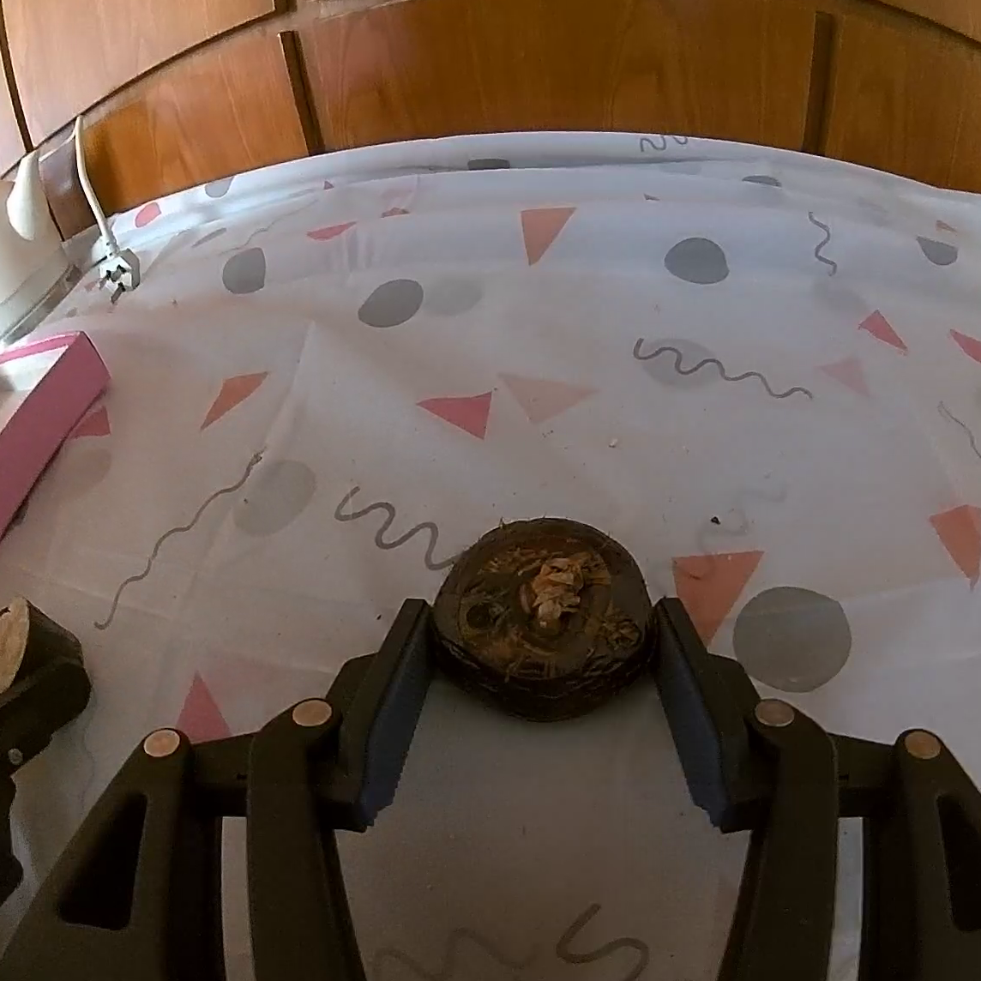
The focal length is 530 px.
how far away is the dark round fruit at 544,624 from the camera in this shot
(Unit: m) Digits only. 0.098
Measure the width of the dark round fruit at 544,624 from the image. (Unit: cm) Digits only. 4.6
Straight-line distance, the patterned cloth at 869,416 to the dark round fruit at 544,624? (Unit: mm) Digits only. 139
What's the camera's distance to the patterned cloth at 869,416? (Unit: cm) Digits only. 16.0
